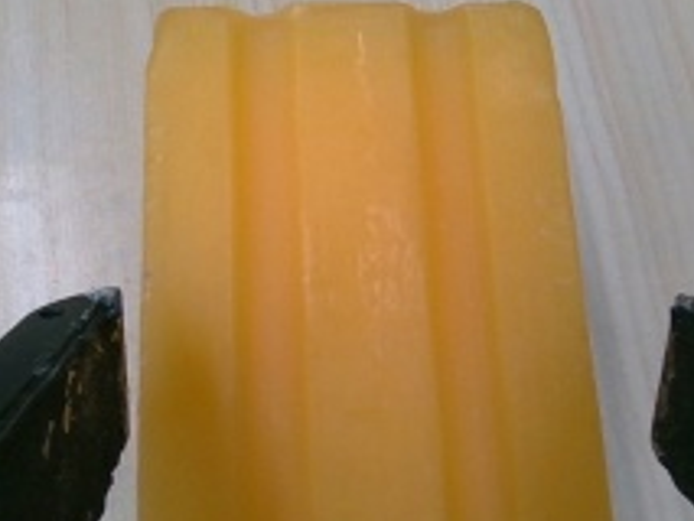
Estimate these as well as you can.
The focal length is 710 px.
Operator: What's the range from the camera to pixel (x=454, y=34)?
Robot: About 13.3 cm.
Operator: For this image, is the camera closer to pixel (x=60, y=398) or not, when compared with pixel (x=288, y=174)?
Robot: yes
Operator: Depth estimate for pixel (x=174, y=122), please.
Robot: I'd estimate 12.6 cm.
Operator: What distance separates pixel (x=402, y=330) from the camera?
Robot: Maybe 11.7 cm.
